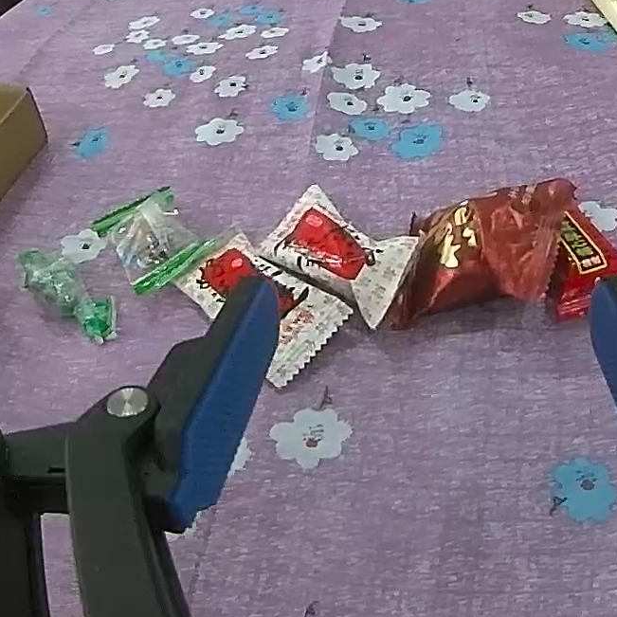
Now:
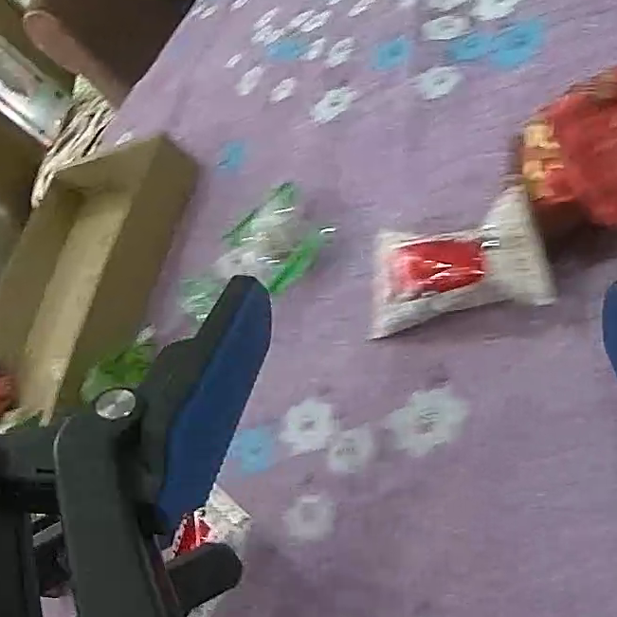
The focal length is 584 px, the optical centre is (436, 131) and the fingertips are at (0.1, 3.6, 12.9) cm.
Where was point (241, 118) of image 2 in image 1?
[105, 109]
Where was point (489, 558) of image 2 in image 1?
[385, 562]
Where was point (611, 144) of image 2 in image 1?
[523, 239]
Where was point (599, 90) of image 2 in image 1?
[521, 196]
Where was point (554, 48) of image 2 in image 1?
[453, 155]
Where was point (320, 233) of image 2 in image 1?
[201, 246]
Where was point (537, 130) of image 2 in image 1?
[460, 213]
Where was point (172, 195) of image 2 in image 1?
[17, 156]
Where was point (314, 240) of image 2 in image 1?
[193, 250]
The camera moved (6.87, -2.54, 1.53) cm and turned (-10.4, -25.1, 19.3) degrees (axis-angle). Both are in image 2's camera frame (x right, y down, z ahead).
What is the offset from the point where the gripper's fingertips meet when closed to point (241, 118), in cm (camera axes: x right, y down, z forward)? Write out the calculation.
Match in image 1: (105, 109)
Lens distortion: too large to triangulate
Depth by eye ≈ 36.1 cm
Right of the camera ≈ -12.6 cm
Down from the camera ≈ -0.8 cm
From the fingertips = (right, down, depth) - fingertips = (-12.6, -0.8, 36.1) - (0.1, 3.6, 12.9) = (-12.7, -4.4, 23.2) cm
Between the fingers? no
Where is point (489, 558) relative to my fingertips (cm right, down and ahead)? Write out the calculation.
Match in image 1: (385, 562)
Lens distortion: large, but it mostly cancels out here
Corrected for the turn = (385, 562) rotated by (10.4, 25.1, -19.3) degrees = (770, 403)
Parallax in x = 770 - 489 = 281 px
Pixels from centre = 770 - 436 = 334 px
Depth = (focal length · move right - pixels from centre · move ahead) / parallax = (584 · 6.87 - 334 · 1.53) / 281 = (4012.08 - 511.02) / 281 = 3501.06 / 281 = 12.5 cm
Right of the camera ≈ 1.4 cm
Down from the camera ≈ 11.4 cm
From the fingertips = (right, down, depth) - fingertips = (1.4, 11.4, 12.5) - (0.1, 3.6, 12.9) = (1.3, 7.8, -0.4) cm
Between the fingers? no
